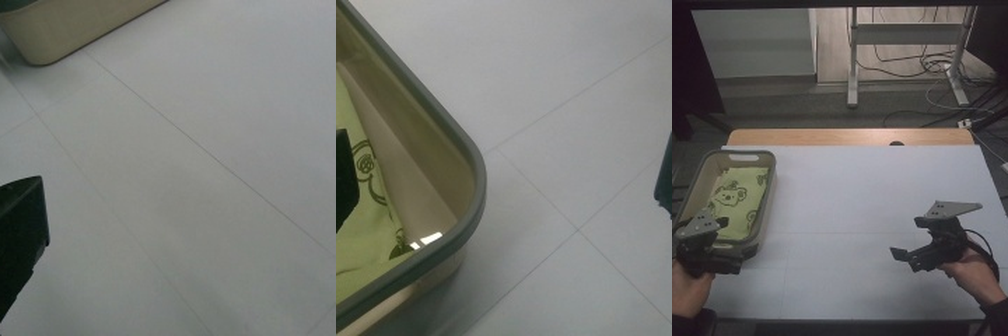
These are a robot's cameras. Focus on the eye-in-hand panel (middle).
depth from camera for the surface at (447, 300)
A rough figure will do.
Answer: 0.19 m
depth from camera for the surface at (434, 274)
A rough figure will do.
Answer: 0.16 m
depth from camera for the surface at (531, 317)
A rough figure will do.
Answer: 0.19 m
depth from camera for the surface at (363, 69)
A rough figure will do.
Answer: 0.23 m
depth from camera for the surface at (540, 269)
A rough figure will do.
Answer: 0.20 m
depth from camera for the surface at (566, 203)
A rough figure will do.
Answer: 0.23 m
